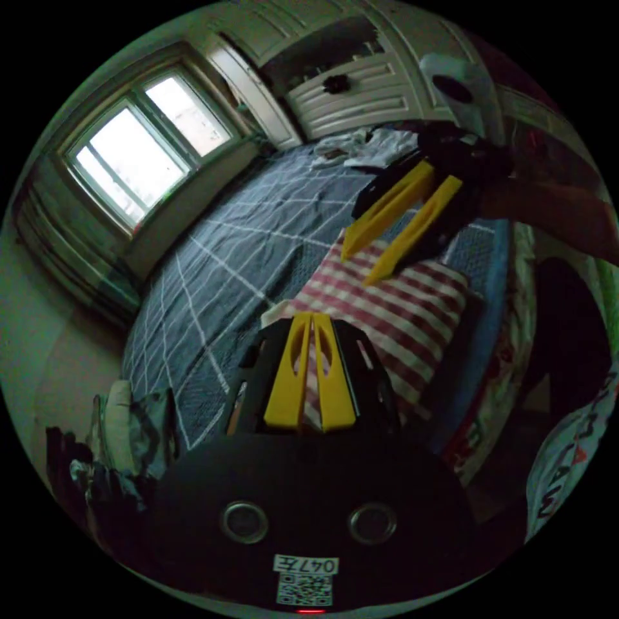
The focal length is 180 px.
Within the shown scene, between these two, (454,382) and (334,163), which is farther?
(334,163)

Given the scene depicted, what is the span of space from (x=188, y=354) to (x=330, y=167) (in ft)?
2.867

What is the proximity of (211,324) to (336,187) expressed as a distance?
0.567m

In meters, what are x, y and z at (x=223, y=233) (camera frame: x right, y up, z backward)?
(-0.425, 0.384, -0.755)

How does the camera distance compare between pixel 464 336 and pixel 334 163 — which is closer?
pixel 464 336

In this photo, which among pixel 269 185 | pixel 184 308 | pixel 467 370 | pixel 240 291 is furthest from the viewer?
pixel 269 185

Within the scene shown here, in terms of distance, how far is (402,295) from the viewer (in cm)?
20.8

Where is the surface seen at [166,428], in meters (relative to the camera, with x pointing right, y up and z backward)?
(-0.330, -0.257, -0.279)

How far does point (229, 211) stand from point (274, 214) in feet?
1.941

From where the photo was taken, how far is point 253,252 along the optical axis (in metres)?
0.508

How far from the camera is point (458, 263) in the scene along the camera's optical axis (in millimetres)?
225

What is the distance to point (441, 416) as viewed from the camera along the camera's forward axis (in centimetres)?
14.5

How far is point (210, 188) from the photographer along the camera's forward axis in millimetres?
1269

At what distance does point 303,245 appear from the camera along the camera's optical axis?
415mm

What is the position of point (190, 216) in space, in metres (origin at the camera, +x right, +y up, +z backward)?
(-1.112, 0.893, -1.290)

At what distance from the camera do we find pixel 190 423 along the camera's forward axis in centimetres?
28.5

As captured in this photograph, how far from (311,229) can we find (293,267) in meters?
0.133

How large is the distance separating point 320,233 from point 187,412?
1.684 feet

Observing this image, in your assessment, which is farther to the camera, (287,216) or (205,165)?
(205,165)

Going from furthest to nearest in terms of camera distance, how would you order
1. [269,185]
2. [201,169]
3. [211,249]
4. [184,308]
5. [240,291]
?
[201,169] → [269,185] → [211,249] → [184,308] → [240,291]

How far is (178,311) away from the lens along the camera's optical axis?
21.91 inches

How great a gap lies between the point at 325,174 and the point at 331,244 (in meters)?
0.489

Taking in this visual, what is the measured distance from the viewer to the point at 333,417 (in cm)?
6.3
